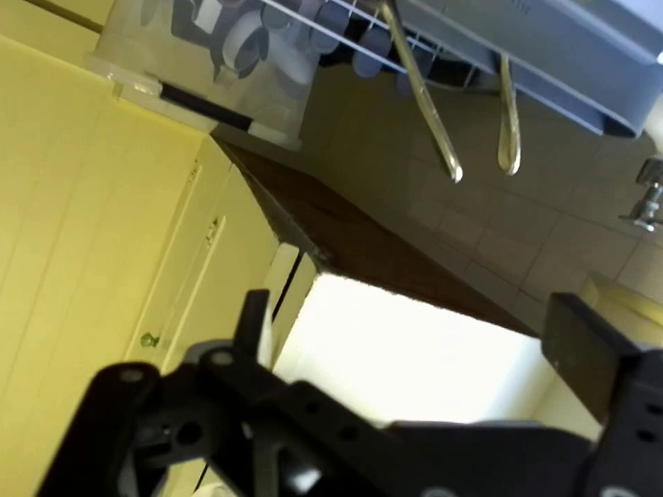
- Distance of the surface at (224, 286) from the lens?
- 0.646 meters
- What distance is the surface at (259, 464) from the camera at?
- 0.096 meters
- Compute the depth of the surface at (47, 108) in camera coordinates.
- 1.130 meters
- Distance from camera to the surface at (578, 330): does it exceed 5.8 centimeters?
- yep
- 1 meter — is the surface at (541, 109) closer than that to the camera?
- yep
